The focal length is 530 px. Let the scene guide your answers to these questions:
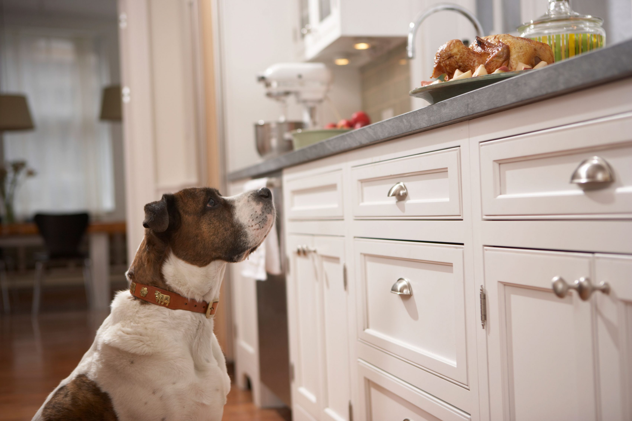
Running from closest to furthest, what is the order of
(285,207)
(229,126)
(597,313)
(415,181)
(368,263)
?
(597,313) < (415,181) < (368,263) < (285,207) < (229,126)

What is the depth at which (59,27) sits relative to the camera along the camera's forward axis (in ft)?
24.8

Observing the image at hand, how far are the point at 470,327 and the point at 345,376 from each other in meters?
0.67

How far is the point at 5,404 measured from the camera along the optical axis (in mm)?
2760

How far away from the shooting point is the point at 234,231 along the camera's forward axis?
4.86ft

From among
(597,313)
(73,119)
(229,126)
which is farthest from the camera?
(73,119)

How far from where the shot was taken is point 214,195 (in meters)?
1.50

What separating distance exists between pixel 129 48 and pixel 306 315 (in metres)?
3.02

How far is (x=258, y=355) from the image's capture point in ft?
8.40

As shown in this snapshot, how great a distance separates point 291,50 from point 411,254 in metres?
2.32

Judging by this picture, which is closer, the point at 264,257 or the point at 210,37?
the point at 264,257

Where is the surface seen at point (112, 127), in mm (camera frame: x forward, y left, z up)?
(7734, 2970, 1217)

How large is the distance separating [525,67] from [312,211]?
3.04 ft

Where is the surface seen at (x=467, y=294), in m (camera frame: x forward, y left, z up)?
(1.04, -0.30, -0.16)

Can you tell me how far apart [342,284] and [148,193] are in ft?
9.33

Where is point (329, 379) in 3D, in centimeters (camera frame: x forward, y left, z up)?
(174, -4, -56)

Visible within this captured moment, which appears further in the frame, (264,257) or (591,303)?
(264,257)

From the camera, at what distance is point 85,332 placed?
4516 mm

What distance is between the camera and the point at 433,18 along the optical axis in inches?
94.0

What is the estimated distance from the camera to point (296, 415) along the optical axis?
6.79 ft

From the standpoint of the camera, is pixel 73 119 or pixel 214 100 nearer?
pixel 214 100

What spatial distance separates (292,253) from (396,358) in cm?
83

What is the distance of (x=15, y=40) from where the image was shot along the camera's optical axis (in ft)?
24.0
